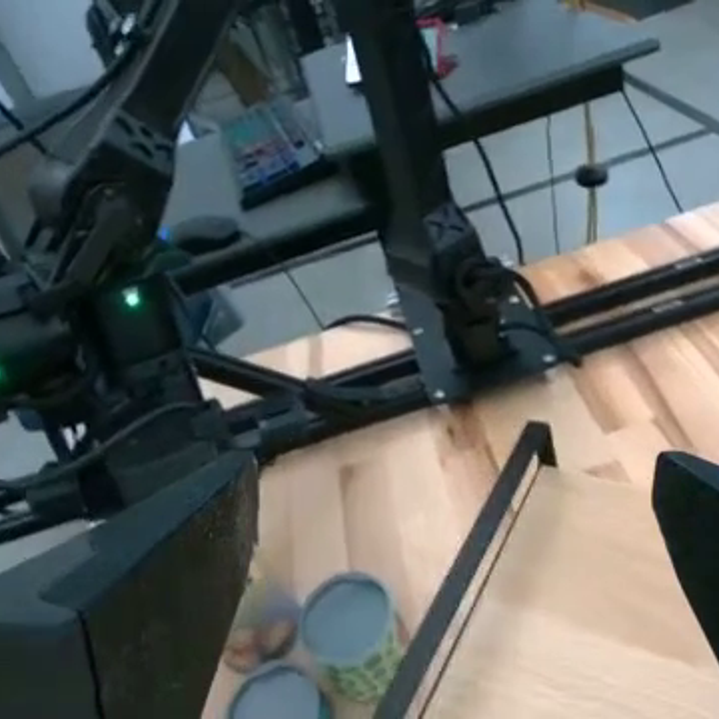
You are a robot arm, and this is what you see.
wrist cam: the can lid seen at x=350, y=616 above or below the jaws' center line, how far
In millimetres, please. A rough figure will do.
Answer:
Down: 250 millimetres.
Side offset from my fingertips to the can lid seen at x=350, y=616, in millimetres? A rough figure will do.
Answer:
Left: 47 millimetres.
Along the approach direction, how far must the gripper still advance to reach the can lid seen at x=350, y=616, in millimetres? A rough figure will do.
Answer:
243 millimetres.
